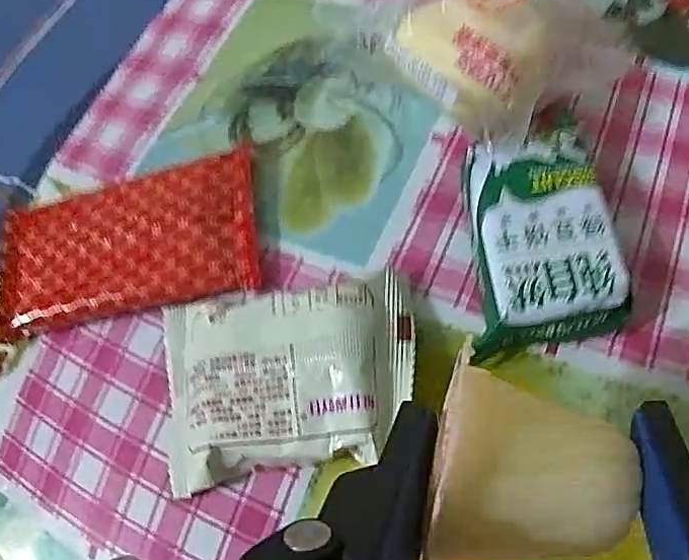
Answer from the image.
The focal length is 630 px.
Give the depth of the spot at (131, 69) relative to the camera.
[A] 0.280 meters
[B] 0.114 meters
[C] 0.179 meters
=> [A]
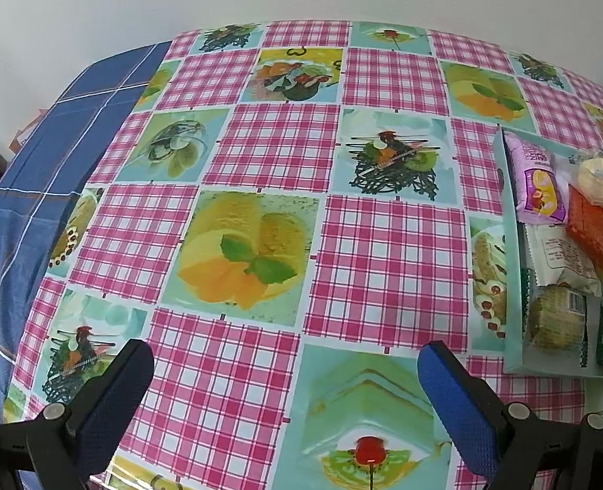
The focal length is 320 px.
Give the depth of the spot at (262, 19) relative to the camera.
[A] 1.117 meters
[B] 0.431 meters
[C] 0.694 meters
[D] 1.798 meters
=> [B]
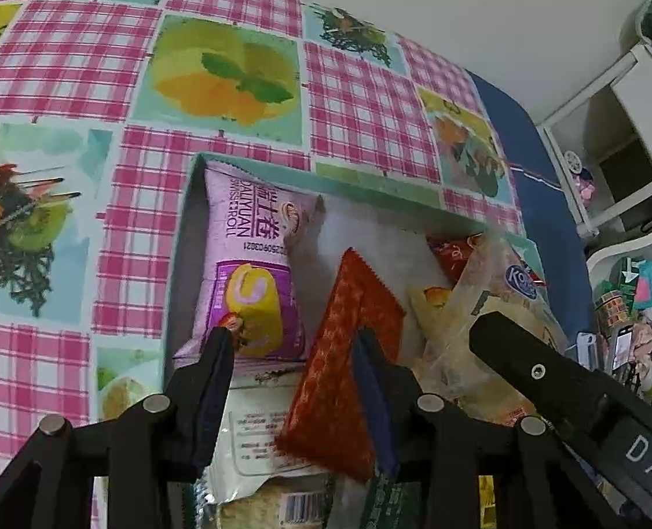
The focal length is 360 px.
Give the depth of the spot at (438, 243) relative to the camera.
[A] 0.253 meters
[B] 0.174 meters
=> [A]
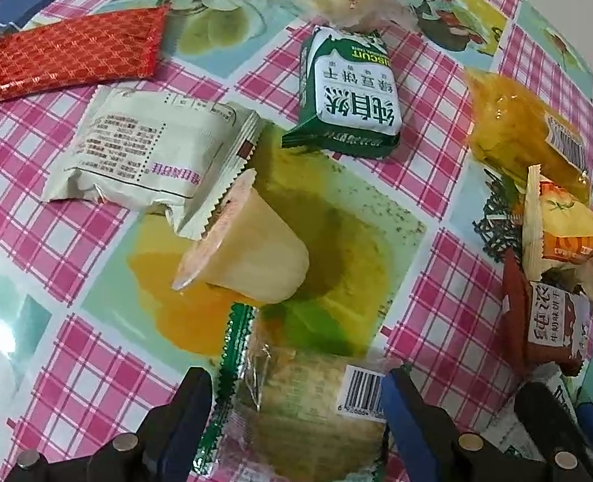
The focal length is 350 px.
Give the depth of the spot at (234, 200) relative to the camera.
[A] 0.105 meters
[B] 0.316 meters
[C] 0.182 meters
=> [A]
